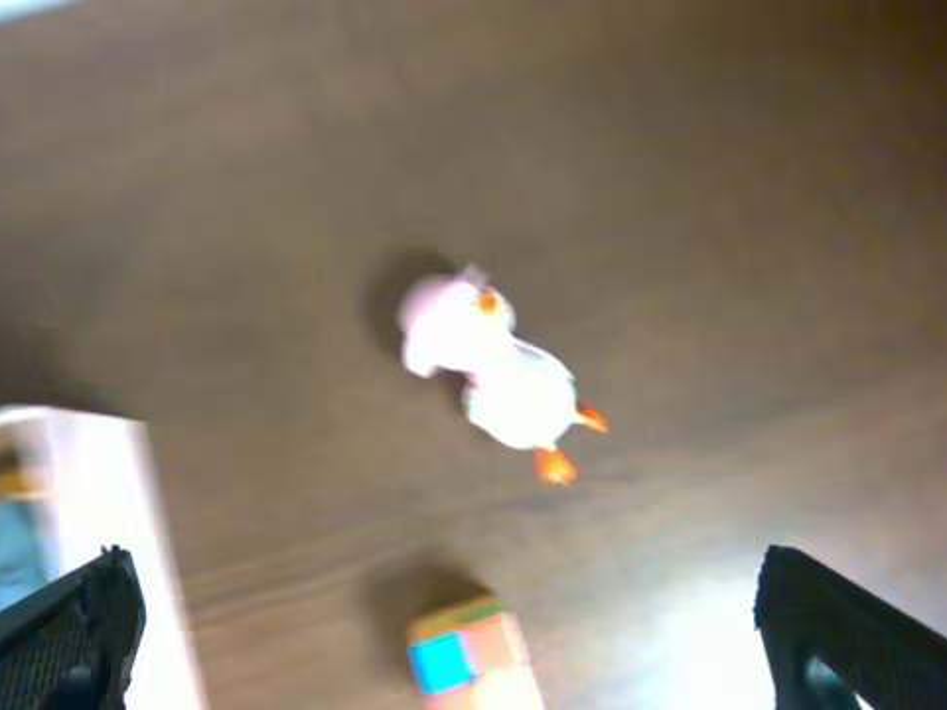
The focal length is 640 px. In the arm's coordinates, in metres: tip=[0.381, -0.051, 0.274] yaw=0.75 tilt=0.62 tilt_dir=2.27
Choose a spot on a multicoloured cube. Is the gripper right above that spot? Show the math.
Multicoloured cube: pixel (470, 661)
Where the gripper would land: (416, 507)
Error right in the image ≈ 0.027 m
Error up in the image ≈ -0.071 m
Image right, in the arm's axes = (cos(yaw), sin(yaw)) = (cos(0.75), sin(0.75)) = (0.732, 0.682)
Image up, in the arm's axes = (-sin(yaw), cos(yaw)) = (-0.682, 0.732)
Move = error right × image right + error up × image up = 0.027 × (0.732, 0.682) + (-0.071) × (-0.682, 0.732) = (0.068, -0.034) m
Goal = tip + move = (0.381, -0.051) + (0.068, -0.034) = (0.449, -0.085) m
Distance to move = √(0.068² + (-0.034)²) = 0.076 m
Lined up (within 0.02 m)? 0.076 ≥ 0.02, so no
